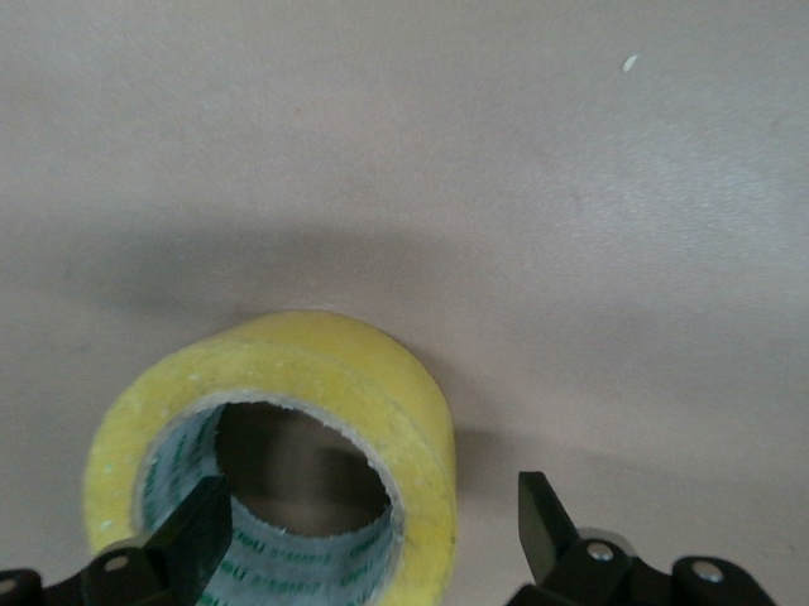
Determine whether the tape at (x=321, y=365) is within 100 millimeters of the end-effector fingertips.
Yes.
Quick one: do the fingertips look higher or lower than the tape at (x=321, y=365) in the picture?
Lower.
